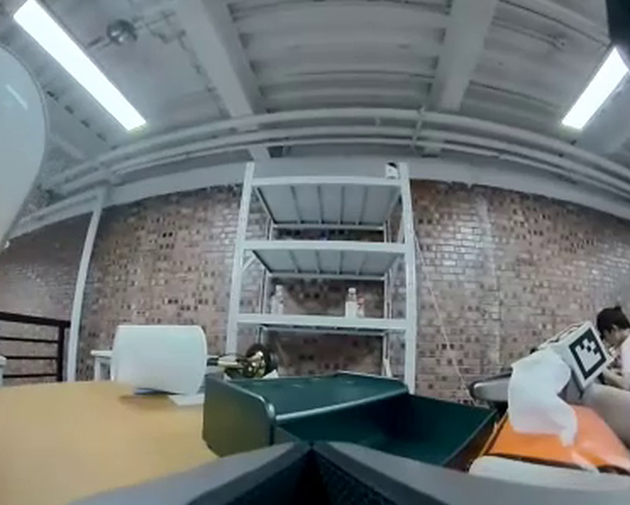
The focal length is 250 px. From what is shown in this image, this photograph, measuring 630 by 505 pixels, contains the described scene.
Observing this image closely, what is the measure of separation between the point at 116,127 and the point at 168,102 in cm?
72.6

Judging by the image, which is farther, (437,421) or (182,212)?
(182,212)

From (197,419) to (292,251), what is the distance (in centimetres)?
128.1

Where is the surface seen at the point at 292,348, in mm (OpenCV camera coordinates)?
(-173, 718, 1824)

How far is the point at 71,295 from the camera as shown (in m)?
2.17

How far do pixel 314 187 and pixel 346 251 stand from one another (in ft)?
1.57

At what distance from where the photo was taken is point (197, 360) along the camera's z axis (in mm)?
449

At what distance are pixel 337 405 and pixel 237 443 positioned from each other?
0.337 feet

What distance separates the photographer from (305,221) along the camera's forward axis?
210.7cm

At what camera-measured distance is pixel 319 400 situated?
22.5 centimetres

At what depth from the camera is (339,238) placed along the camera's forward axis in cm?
217.3

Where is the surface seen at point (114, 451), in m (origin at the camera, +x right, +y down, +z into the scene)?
(-0.215, 0.196, 0.169)

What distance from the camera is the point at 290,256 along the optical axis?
1.67m

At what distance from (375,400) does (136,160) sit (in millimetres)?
2959

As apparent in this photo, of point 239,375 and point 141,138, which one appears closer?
point 239,375

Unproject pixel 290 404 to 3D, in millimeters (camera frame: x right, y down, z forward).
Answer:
(-22, 138, 204)

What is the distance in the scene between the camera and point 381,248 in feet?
4.61

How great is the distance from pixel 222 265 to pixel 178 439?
2.02m

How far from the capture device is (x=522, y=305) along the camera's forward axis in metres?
1.82

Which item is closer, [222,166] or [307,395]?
[307,395]

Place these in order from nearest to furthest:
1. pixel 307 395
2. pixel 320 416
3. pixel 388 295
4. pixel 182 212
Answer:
1. pixel 320 416
2. pixel 307 395
3. pixel 388 295
4. pixel 182 212

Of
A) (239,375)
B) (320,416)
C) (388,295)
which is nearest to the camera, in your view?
(320,416)

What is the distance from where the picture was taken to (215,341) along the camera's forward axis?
189.9cm
